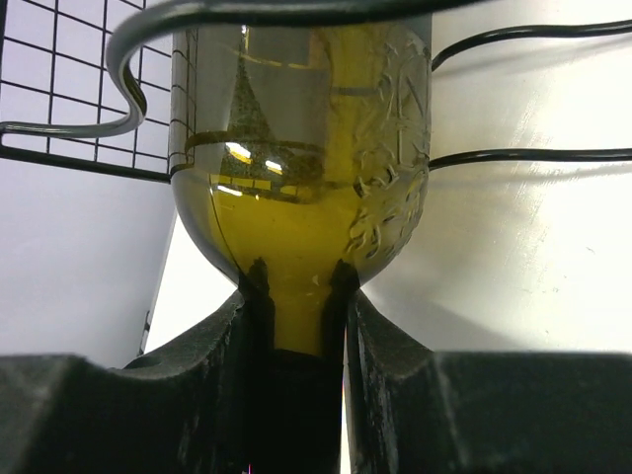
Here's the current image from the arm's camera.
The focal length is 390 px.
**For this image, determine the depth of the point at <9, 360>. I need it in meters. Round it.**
Around 0.03 meters

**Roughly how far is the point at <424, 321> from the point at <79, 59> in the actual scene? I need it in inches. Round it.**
Around 11 inches

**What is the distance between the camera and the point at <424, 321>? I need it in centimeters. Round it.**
Around 15 centimeters

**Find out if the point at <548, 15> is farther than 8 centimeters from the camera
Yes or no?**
Yes

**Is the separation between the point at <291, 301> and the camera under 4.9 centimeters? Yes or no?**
No

